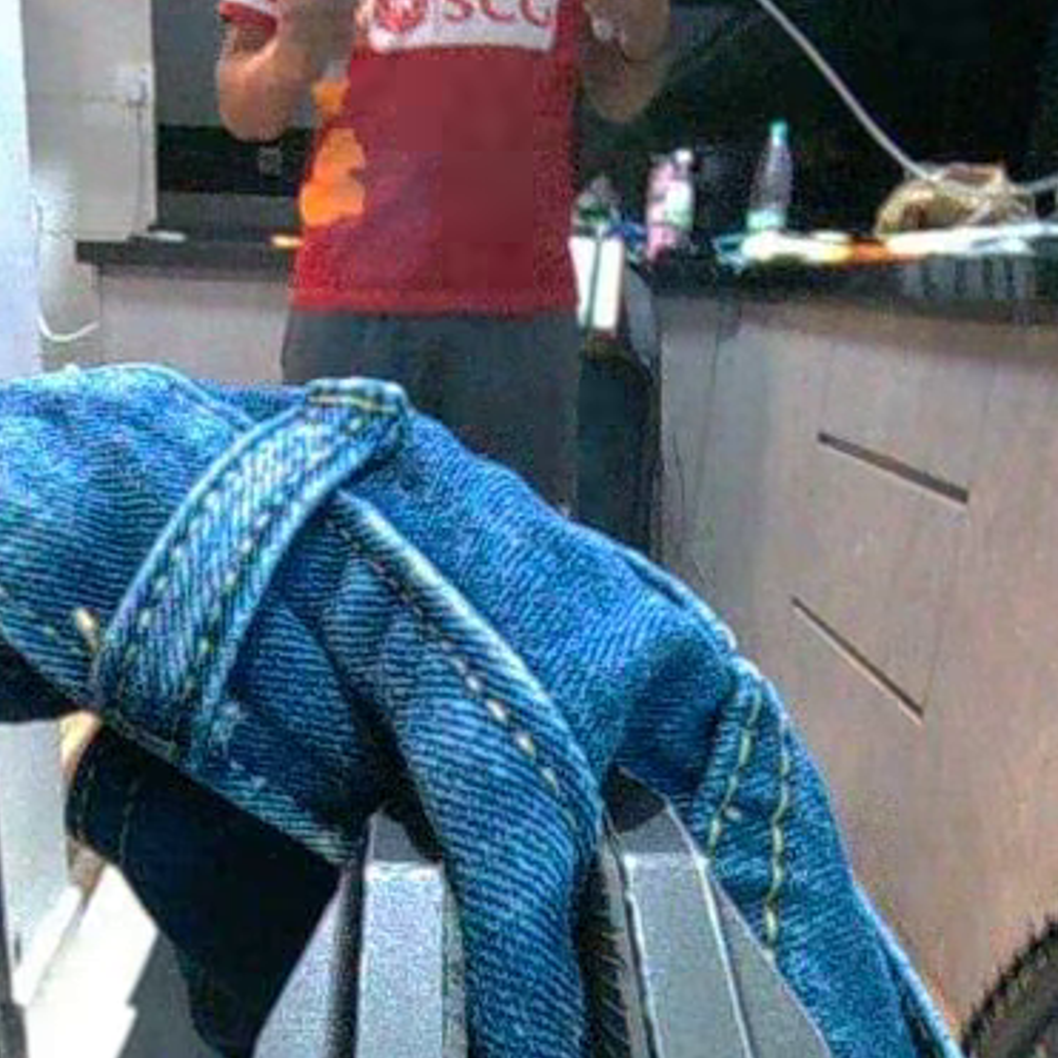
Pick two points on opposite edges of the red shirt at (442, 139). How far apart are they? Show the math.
Actual size ≈ 26.4 cm
Edges: (318, 134), (571, 145)
Apparent size = √((571 - 318)² + (145 - 134)²) = 253 px
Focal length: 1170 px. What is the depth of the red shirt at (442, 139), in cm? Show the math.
Depth = focal length · actual size / apparent size = 1170 · 26.4 / 253 = 122.1 cm
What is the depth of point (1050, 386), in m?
1.029
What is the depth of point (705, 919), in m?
0.084
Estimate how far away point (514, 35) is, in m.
1.141
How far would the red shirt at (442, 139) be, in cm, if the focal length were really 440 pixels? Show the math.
Depth = focal length · actual size / apparent size = 440 · 26.4 / 253 = 45.9 cm
